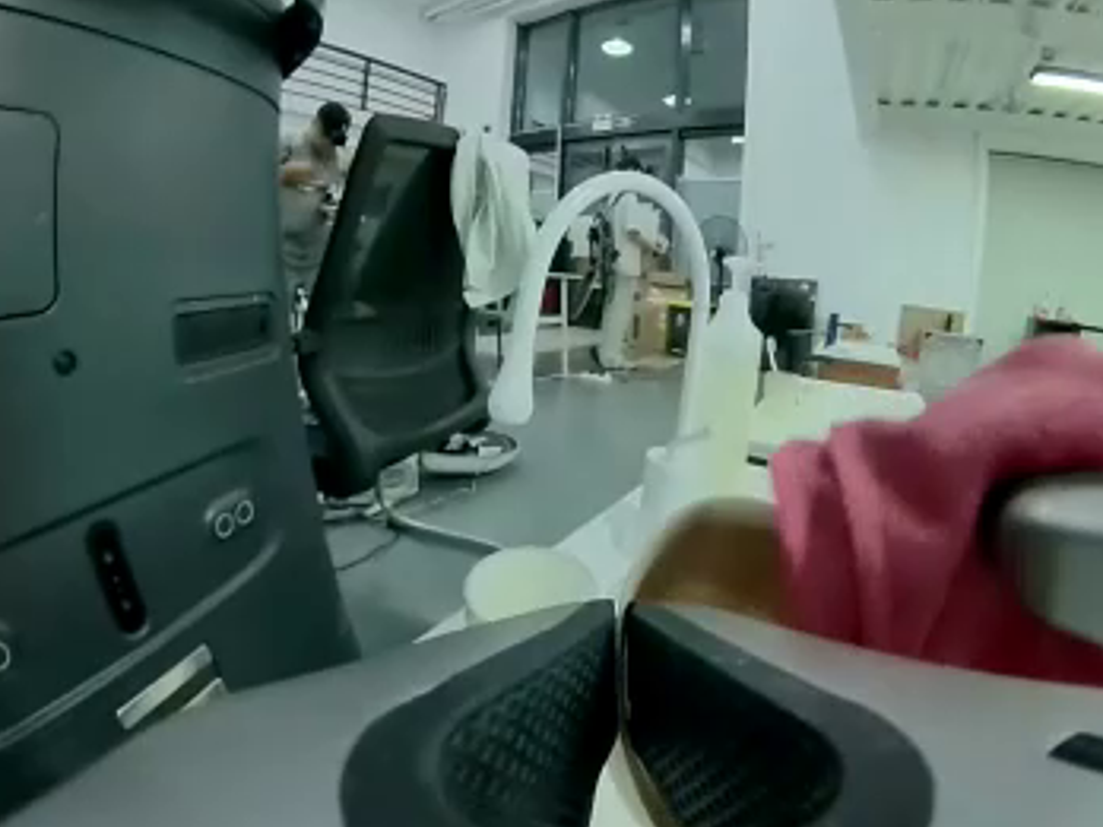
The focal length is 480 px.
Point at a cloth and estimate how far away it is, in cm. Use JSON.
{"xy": [492, 172], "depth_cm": 75.8}
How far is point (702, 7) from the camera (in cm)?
493.8
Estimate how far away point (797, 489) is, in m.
0.114
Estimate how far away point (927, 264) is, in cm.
420.6
